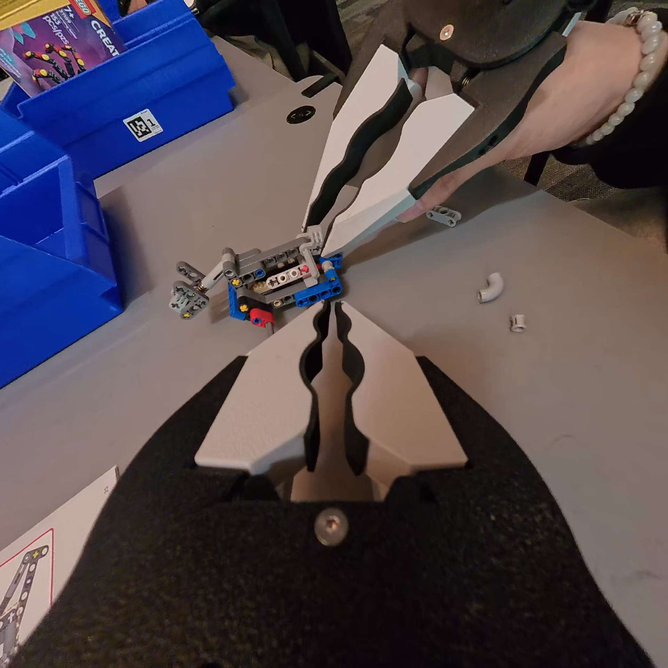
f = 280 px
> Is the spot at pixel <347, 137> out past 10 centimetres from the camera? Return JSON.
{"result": true}
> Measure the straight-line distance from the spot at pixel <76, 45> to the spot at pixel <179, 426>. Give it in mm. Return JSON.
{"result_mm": 560}
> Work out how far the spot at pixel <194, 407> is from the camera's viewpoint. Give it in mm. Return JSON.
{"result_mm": 78}
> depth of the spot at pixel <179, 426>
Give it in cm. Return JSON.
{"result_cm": 7.2}
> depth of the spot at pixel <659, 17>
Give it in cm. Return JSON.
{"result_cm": 12.9}
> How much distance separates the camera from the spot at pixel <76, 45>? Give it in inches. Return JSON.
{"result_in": 14.0}
